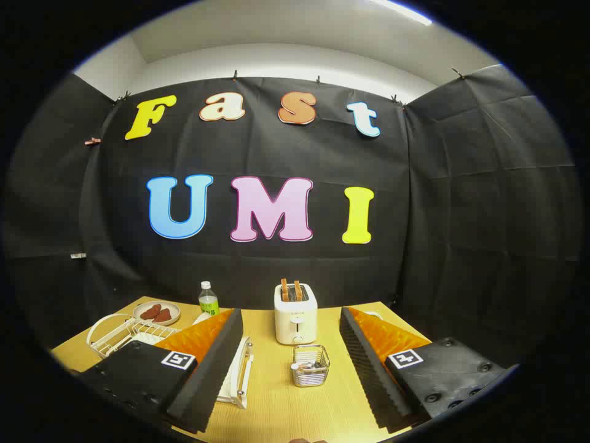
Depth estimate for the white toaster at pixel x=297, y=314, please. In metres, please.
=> 0.467
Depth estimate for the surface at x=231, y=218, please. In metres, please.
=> 0.789
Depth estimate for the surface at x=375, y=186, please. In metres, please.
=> 0.939
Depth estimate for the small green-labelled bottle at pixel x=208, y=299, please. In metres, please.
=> 0.513
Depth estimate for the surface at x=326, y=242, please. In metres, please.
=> 0.870
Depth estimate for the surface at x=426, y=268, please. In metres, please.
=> 0.851
